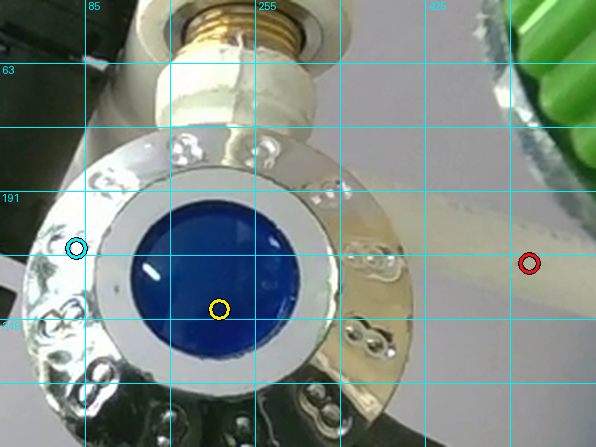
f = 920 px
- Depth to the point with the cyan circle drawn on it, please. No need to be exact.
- About 102 mm
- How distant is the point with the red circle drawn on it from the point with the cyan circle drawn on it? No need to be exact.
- About 239 mm
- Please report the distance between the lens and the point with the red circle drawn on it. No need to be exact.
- About 320 mm
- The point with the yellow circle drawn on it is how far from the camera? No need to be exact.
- About 101 mm
